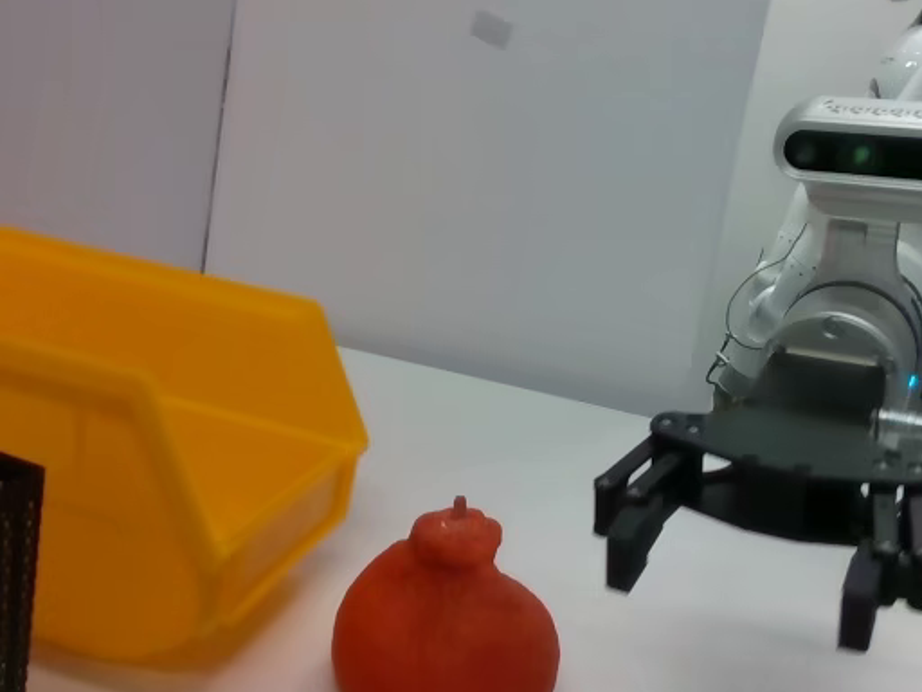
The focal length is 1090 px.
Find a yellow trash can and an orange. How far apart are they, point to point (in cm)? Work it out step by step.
Yellow trash can: at (162, 426), depth: about 38.3 cm
Orange: at (447, 633), depth: about 39.1 cm
Offset in the image plane: about 12.3 cm
Depth offset = 39.1 - 38.3 = 0.8 cm
Straight-line distance = sqrt(offset in the image plane^2 + depth offset^2) = sqrt(12.3^2 + 0.8^2) = 12.3 cm
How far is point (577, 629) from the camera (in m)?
0.509
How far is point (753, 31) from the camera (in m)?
0.835
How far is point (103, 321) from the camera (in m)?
0.528
